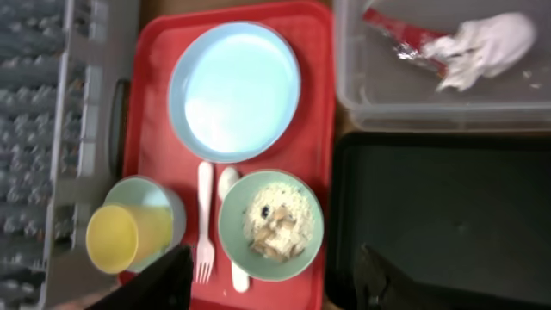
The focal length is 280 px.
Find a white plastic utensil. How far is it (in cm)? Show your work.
Location: (205, 248)
Edges: (204, 283), (207, 162)
Size in pixels = sqrt((207 - 204)^2 + (283 - 162)^2) = 121 px
Actual size: about 16.0 cm
Distance from the camera = focal length * actual size / size in pixels = 280 * 16.0 / 121 = 37.0 cm
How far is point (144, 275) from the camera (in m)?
0.069
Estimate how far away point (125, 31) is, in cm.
42.0
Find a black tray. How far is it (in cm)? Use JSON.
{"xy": [441, 197], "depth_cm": 29.6}
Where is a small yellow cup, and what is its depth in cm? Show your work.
Location: (139, 231)
Edges: (86, 238), (170, 238)
Size in pixels = 170 - 86 = 84 px
Actual size: about 9.4 cm
Distance from the camera = focal length * actual size / size in pixels = 280 * 9.4 / 84 = 31.3 cm
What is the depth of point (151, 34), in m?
0.422
